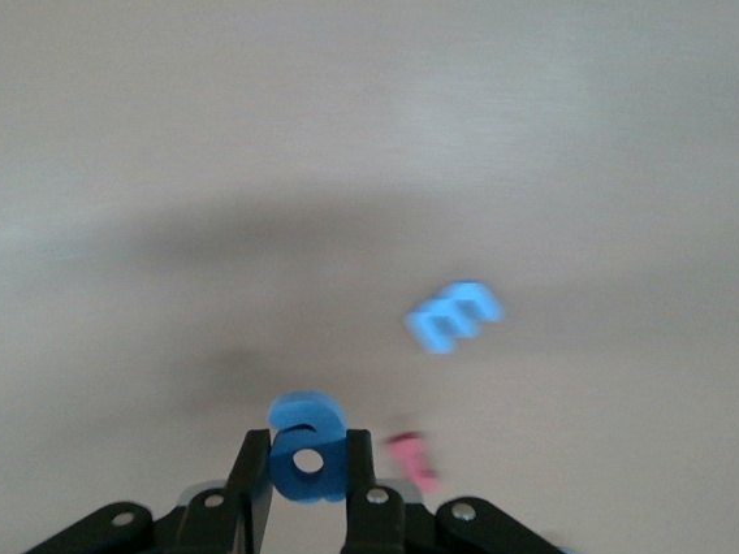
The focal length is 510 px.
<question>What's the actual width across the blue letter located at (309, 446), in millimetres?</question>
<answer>I'd put it at 23 millimetres.</answer>
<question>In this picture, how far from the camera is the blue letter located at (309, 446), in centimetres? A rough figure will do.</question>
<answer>I'd say 15 centimetres.</answer>
